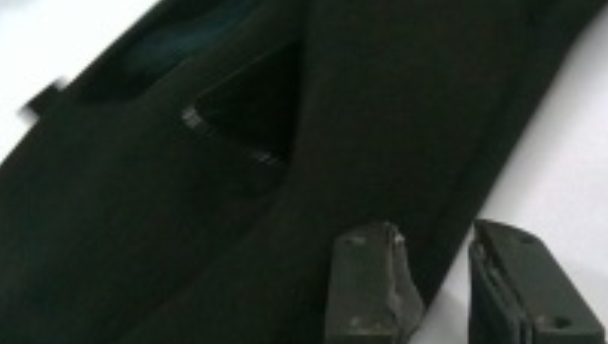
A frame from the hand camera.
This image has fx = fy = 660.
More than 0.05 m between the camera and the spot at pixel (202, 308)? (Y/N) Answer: Y.
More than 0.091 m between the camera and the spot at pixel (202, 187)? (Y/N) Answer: Y.
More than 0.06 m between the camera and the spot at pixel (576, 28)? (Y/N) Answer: Y.
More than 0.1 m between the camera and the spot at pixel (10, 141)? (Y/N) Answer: Y.
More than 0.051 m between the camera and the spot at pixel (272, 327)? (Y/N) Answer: Y.
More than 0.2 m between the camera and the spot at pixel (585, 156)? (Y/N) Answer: N.
